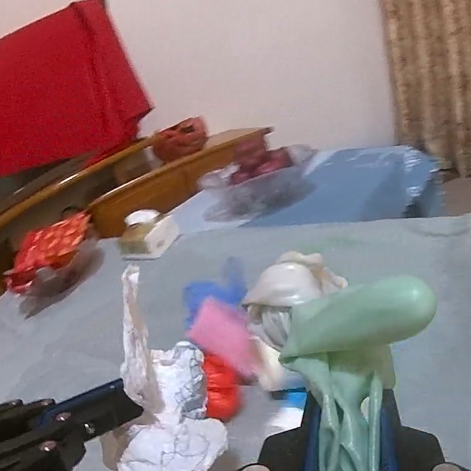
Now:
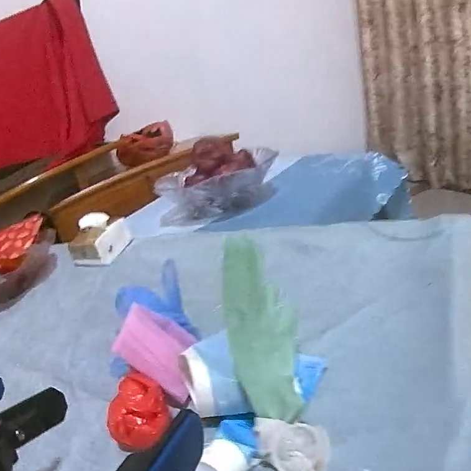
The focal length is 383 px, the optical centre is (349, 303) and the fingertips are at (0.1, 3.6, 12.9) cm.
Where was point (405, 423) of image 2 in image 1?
[441, 397]
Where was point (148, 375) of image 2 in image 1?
[222, 357]
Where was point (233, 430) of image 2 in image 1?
[299, 403]
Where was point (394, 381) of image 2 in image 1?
[431, 361]
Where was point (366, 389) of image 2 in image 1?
[408, 368]
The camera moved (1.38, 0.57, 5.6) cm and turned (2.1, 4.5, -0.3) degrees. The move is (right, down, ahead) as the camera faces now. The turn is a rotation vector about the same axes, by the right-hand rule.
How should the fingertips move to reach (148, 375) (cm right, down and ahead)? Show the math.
In image 1: (222, 357)
Lens distortion: too large to triangulate
Estimated depth ~ 26.1 cm
Right of the camera ~ -15.5 cm
Down from the camera ~ 5.6 cm
Offset = (right, down, depth) - fingertips = (-15.5, 5.6, 26.1) - (0.1, 3.6, 12.9) = (-15.6, 2.0, 13.2) cm
Between the fingers? no
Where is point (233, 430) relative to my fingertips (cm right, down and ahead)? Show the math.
In image 1: (299, 403)
Lens distortion: too large to triangulate
Estimated depth ~ 24.2 cm
Right of the camera ~ -7.9 cm
Down from the camera ~ 8.6 cm
Offset = (right, down, depth) - fingertips = (-7.9, 8.6, 24.2) - (0.1, 3.6, 12.9) = (-8.0, 5.0, 11.3) cm
Between the fingers? no
